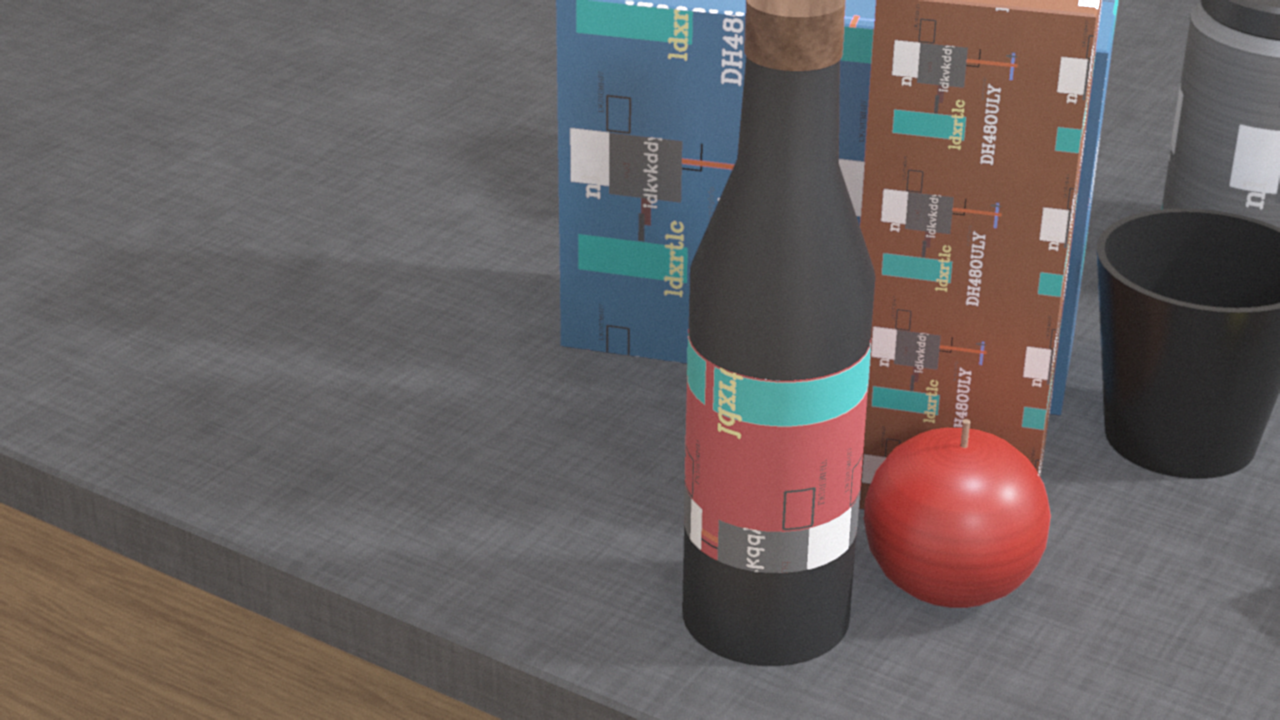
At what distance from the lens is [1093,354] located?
900 mm

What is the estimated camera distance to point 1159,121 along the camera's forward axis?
1.115 meters

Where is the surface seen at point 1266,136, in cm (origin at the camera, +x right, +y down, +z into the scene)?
(27.6, -9.8, 91.2)

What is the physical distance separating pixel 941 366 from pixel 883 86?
0.111 m

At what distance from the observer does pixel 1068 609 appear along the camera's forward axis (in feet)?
2.438

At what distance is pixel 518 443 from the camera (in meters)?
0.835

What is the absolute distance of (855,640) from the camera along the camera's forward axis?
28.61 inches

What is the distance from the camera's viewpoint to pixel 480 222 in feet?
3.296

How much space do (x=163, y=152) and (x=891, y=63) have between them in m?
0.496

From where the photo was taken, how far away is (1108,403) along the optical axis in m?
0.827

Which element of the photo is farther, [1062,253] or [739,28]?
[739,28]

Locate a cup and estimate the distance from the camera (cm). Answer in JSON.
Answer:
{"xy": [1184, 355], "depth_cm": 78.0}

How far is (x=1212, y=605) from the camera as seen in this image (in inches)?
29.36

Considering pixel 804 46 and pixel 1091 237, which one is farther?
pixel 1091 237

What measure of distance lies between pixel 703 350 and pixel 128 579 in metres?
1.396

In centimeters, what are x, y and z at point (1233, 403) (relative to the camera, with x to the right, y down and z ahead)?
(22.7, 1.7, 79.2)

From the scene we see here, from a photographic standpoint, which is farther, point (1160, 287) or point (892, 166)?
point (1160, 287)

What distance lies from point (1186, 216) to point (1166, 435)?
0.093 m
